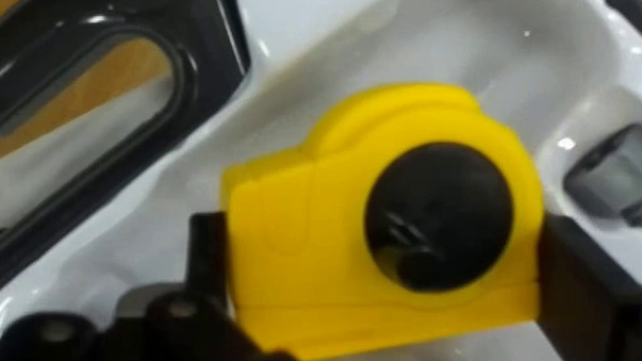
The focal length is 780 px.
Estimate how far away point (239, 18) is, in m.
0.169
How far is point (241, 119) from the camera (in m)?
0.173
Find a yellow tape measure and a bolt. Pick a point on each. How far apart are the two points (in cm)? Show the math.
Yellow tape measure: pixel (385, 216), depth ≈ 15.3 cm
Bolt: pixel (618, 177), depth ≈ 15.8 cm
Difference in the image plane ≈ 4.9 cm
Depth difference = 15.8 - 15.3 = 0.5 cm
Total distance = √(difference in the image plane² + depth difference²) = √(4.9² + 0.5²) = 4.9 cm
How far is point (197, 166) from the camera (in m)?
0.176
